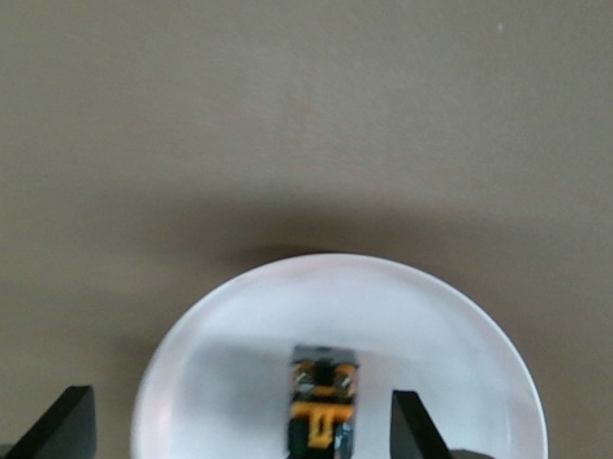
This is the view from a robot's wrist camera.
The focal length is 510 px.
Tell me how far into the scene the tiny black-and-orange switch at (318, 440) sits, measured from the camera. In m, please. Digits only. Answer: 0.206
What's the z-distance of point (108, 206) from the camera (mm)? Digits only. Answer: 241
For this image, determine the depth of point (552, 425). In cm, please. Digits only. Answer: 24.2
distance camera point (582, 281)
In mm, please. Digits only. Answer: 233
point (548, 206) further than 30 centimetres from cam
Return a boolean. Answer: False
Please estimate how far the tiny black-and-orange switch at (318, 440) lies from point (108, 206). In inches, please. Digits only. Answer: 5.7
